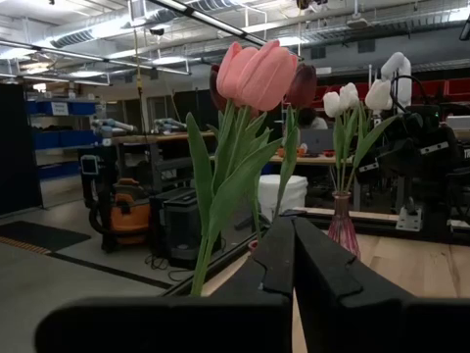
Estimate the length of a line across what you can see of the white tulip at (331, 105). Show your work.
True size ≈ 4.4 cm
Edge pixels: (330, 92), (333, 116)
Size in pixels = √((333 − 330)² + (116 − 92)²) = 24 px
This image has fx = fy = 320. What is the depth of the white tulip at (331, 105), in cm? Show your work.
Distance = focal length × true size ÷ size in pixels = 320 × 4.4 ÷ 24 = 58.7 cm
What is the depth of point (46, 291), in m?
2.175
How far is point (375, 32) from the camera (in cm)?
490.9
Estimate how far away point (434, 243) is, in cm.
68.5
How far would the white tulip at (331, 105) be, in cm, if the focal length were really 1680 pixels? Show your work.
Distance = focal length × true size ÷ size in pixels = 1680 × 4.4 ÷ 24 = 308.0 cm
